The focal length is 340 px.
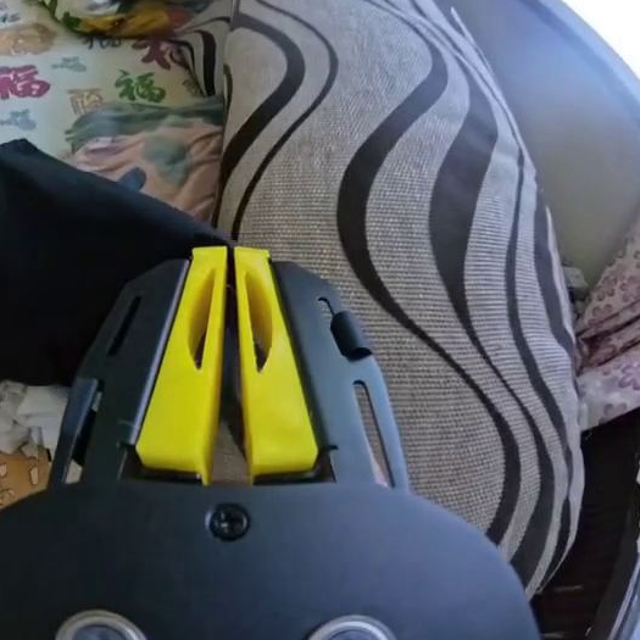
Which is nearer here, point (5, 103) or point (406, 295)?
point (406, 295)

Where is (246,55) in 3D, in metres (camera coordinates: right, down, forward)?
(-0.064, -0.273, 0.282)

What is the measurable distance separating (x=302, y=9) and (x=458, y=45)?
7.62 inches

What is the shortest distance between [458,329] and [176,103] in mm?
745

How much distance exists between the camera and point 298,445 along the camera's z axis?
67mm

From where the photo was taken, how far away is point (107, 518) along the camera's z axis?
4.5 cm

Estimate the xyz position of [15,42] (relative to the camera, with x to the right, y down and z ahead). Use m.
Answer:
(-0.700, -0.652, 0.408)

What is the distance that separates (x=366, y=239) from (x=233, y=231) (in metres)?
0.100

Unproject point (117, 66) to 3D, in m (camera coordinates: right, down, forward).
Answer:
(-0.456, -0.595, 0.562)

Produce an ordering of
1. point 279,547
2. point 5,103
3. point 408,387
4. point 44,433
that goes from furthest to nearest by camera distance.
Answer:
point 5,103 > point 44,433 > point 408,387 > point 279,547

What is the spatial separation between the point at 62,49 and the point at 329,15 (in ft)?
2.385

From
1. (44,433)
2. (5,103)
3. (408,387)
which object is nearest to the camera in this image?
(408,387)

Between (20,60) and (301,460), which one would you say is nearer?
(301,460)

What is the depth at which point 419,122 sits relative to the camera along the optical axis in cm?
26.0

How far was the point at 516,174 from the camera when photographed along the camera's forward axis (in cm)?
28.3

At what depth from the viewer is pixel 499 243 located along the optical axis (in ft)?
0.833

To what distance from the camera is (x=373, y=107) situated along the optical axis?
25.6 centimetres

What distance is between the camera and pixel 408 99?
0.865ft

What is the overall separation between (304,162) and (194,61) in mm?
699

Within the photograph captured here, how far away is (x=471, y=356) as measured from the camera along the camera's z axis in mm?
227

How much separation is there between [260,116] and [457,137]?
0.579ft

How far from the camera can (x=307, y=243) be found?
235 millimetres

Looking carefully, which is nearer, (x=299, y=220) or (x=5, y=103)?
(x=299, y=220)
